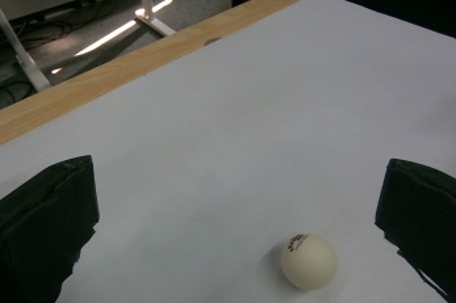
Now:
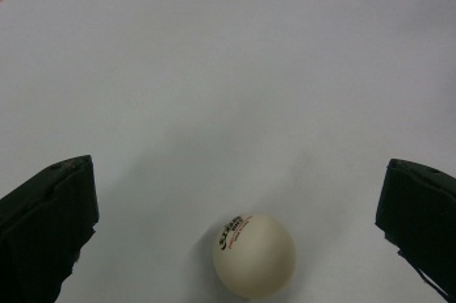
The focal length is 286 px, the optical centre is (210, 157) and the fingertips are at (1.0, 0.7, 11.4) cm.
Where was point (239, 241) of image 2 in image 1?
[302, 246]
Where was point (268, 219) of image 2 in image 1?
[320, 238]
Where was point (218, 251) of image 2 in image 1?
[286, 253]
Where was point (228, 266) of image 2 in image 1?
[293, 262]
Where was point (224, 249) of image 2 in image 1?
[291, 251]
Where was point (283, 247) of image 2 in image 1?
[329, 255]
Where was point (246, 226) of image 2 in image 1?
[306, 238]
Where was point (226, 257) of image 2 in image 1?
[292, 257]
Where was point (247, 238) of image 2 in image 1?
[307, 245]
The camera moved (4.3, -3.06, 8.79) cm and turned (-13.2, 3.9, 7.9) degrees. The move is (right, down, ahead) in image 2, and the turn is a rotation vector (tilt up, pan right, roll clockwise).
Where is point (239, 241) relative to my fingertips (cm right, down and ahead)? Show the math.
Same point in image 1: (302, 246)
Lens distortion: small
Corrected for the turn = (302, 246) rotated by (13.2, -3.9, -7.9) degrees = (284, 165)
Parallax in y = 165 − 241 = -76 px
Pixels from centre = 165 − 157 = 8 px
Depth = (focal length × move down − pixels from centre × move ahead) ÷ parallax = (286 × (-3.06) − 8 × 8.79) ÷ (-76) = (-875.16 − 70.32) ÷ (-76) = -945.48 ÷ (-76) = 12.4 cm
Right of the camera = (x − centre x) × depth ÷ focal length = (239 − 210) × 12.4 ÷ 286 = 1.3 cm
Down from the camera = (y − centre y) × depth ÷ focal length = (241 − 157) × 12.4 ÷ 286 = 3.6 cm
Offset = (right, down, depth) − fingertips = (1.3, 3.6, 12.4) − (1.0, 0.7, 11.4) = (0.3, 2.9, 1.0) cm
Would closing now pinch that exact spot? no
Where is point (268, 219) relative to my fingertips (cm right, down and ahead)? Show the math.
Same point in image 1: (320, 238)
Lens distortion: small
Corrected for the turn = (320, 238) rotated by (13.2, -3.9, -7.9) degrees = (300, 156)
Parallax in y = 156 − 219 = -63 px
Pixels from centre = 156 − 157 = -1 px
Depth = (focal length × move down − pixels from centre × move ahead) ÷ parallax = (286 × (-3.06) − (-1) × 8.79) ÷ (-63) = (-875.16 − (-8.79)) ÷ (-63) = -866.37 ÷ (-63) = 13.8 cm
Right of the camera = (x − centre x) × depth ÷ focal length = (268 − 210) × 13.8 ÷ 286 = 2.8 cm
Down from the camera = (y − centre y) × depth ÷ focal length = (219 − 157) × 13.8 ÷ 286 = 3.0 cm
Offset = (right, down, depth) − fingertips = (2.8, 3.0, 13.8) − (1.0, 0.7, 11.4) = (1.8, 2.3, 2.4) cm
Would closing now pinch that exact spot? no
